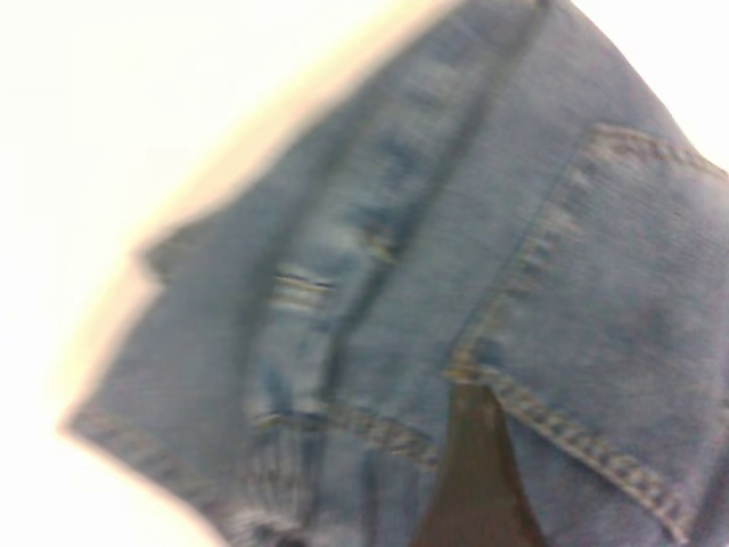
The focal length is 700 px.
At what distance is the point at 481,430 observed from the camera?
107 mm

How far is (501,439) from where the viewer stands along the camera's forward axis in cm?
10.3

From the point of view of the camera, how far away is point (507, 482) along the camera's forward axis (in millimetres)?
95

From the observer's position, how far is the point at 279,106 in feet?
0.99

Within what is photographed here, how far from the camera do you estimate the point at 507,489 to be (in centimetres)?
9.3

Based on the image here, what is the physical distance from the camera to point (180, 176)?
303 millimetres

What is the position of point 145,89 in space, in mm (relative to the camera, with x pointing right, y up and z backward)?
(-97, 83, -303)

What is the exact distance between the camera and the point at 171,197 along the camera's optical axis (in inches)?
11.92

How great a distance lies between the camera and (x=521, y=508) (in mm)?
85

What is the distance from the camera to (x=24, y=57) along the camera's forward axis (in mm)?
301
